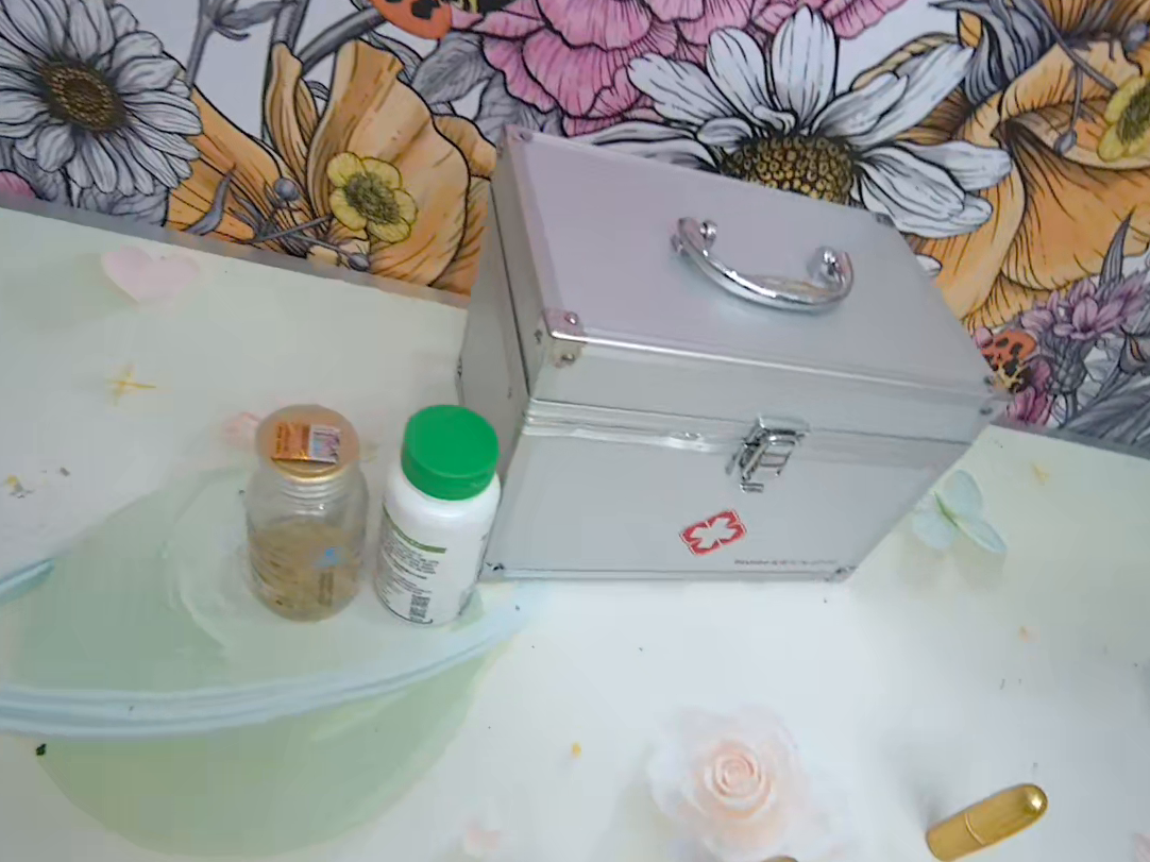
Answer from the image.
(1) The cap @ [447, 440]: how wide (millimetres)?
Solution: 39
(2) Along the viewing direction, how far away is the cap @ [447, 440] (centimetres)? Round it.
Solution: 30
